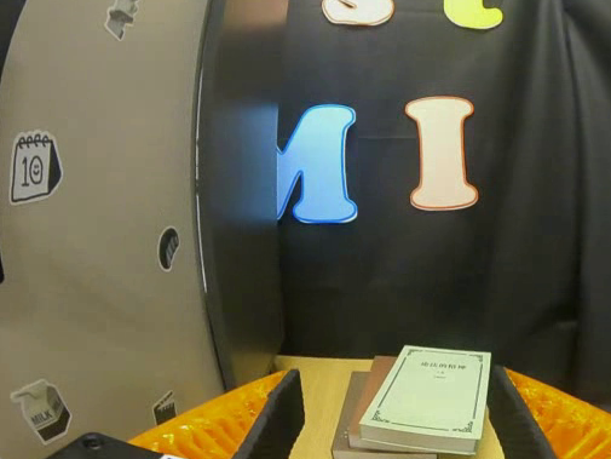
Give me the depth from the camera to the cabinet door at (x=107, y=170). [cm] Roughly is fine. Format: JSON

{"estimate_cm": 27}

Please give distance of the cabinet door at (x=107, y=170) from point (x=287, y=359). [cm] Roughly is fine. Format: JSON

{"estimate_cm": 77}

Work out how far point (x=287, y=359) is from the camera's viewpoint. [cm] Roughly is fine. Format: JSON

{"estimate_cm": 91}

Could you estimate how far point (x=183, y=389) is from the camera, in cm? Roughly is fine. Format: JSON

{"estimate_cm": 37}

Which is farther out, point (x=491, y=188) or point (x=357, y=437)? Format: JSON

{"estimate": "point (x=491, y=188)"}

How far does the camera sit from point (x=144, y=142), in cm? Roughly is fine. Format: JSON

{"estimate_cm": 31}

